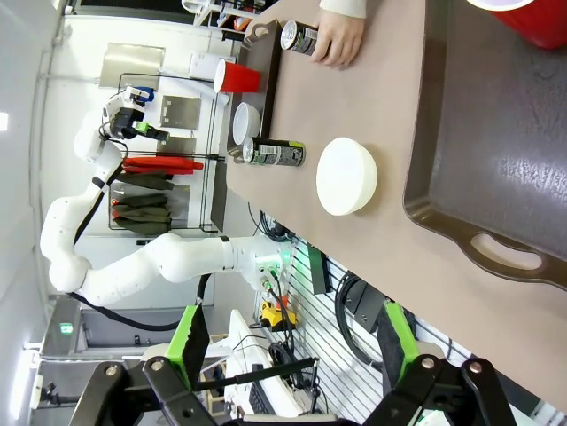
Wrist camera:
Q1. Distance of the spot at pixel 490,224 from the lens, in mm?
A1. 297 mm.

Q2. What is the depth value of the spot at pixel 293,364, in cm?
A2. 69.6 cm.

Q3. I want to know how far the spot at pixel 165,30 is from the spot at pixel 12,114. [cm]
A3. 200.2 cm.

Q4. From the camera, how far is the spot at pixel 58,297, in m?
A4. 3.517 m.

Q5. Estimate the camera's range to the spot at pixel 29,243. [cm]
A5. 304.5 cm.

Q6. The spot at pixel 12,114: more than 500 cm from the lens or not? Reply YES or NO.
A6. NO.

